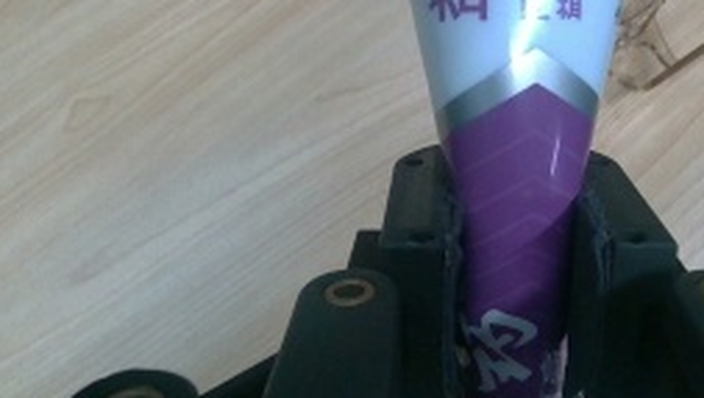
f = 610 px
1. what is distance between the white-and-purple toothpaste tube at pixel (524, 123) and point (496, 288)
0.9 inches
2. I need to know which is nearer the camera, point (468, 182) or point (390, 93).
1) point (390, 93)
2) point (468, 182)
2
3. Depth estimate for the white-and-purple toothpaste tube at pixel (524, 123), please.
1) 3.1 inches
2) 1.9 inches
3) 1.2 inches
1
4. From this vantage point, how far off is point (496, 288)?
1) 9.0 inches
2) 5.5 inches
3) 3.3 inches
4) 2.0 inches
3
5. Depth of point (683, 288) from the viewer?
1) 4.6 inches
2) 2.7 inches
2
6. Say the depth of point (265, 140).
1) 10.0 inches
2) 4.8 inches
1
